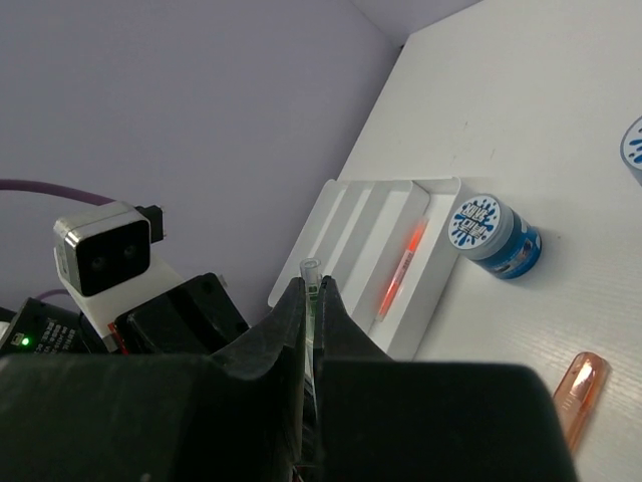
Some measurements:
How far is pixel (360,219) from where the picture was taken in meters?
Around 0.62 meters.
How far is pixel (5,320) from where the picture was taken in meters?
Around 0.24 meters.
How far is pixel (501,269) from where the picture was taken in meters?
Around 0.38 meters.
